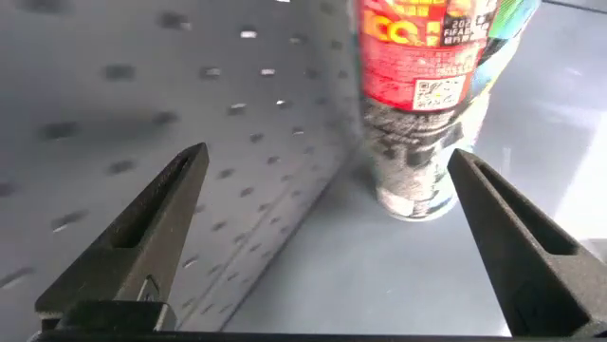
Check whether the distance from the camera to the back can at 428,105 exceeds 70 millimeters. Answer yes or no.
Answer: yes
camera to pixel 218,177 distance pls
Give it in millimeters. Tell me briefly.
Answer: Pixel 218,177 is at a depth of 173 millimeters.
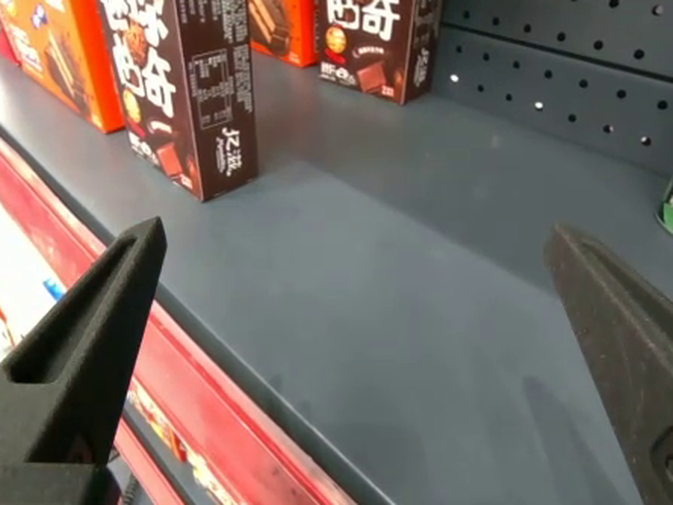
Check whether the distance from the camera to the grey shelf board at 416,281 exceeds 140 millimeters. Answer yes or no.
Answer: yes
camera to the dark brown cookie box at 168,83 distance pls
Give it in millimeters. Tell me briefly.
Answer: The dark brown cookie box at 168,83 is at a depth of 279 millimeters.
